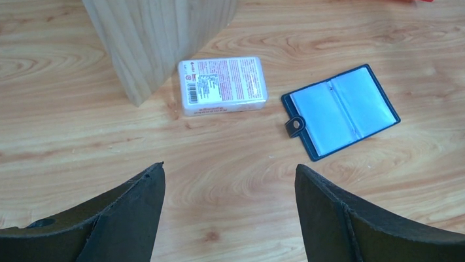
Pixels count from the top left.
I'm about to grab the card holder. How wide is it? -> Just about 100 millimeters.
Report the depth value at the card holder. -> I'd say 405 millimeters.
